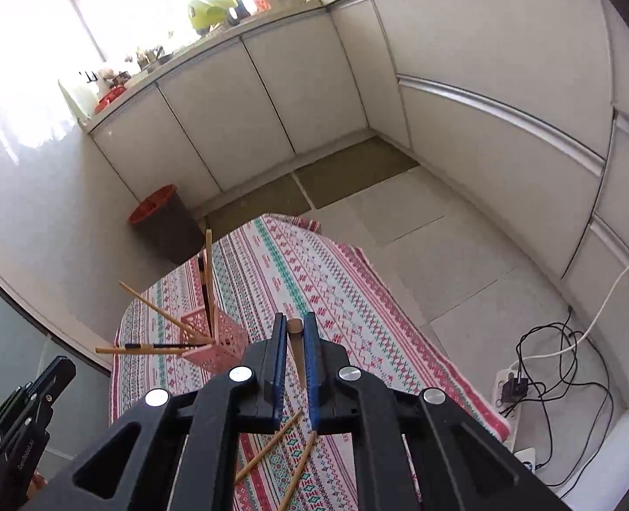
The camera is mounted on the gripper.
the patterned tablecloth at pixel (327,282) z distance from camera	18.2 inches
camera-to-point at (96,246) distance	28.8 inches
depth of the point at (265,48)	34.1 inches
the point at (318,113) camera distance	44.6 inches
